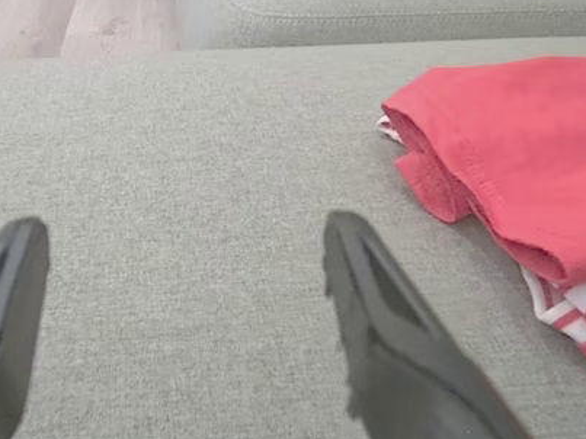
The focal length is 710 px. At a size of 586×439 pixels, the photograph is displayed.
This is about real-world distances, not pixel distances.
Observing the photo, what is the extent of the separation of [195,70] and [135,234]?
0.20m

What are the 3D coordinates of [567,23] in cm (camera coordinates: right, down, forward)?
(27.9, -20.3, 76.6)

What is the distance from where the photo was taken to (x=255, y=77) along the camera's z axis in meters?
0.45

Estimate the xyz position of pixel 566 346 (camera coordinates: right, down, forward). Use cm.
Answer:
(9.6, 4.5, 27.3)

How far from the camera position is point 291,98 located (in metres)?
0.43

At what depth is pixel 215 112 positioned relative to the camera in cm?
40.3

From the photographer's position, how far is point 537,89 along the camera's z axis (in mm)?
350

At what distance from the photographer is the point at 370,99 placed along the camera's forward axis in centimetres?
42.4

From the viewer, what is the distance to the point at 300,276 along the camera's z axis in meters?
0.29

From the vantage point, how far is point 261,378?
0.818ft

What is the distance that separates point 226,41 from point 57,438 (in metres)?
0.59

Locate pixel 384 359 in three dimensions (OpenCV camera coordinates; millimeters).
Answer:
(10, 16, 84)

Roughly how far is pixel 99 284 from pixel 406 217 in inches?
5.39

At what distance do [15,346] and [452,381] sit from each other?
1.95 inches

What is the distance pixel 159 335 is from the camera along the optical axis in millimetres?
259

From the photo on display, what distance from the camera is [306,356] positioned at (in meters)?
0.26

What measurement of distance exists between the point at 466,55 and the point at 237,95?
181 mm
